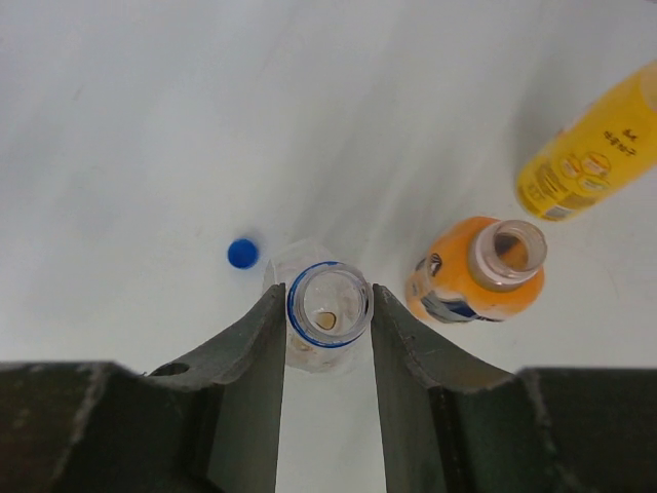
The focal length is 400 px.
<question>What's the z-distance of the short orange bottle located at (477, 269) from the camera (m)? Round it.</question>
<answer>0.20 m</answer>
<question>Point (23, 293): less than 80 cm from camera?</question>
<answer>yes</answer>
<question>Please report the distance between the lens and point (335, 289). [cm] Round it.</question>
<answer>15 cm</answer>
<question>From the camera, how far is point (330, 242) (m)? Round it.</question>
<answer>0.41 m</answer>
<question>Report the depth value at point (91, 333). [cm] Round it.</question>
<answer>41 cm</answer>
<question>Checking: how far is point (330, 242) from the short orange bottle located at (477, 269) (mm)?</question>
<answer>224 mm</answer>
